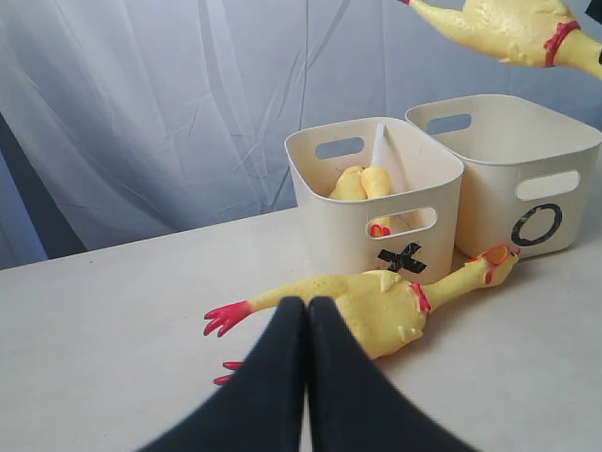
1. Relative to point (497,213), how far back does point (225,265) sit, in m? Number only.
0.112
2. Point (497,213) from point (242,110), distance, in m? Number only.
0.475
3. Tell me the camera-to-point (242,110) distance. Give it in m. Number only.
0.841
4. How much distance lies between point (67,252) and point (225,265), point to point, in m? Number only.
0.569
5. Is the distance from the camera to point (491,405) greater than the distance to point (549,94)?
no
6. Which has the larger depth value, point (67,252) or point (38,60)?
point (67,252)
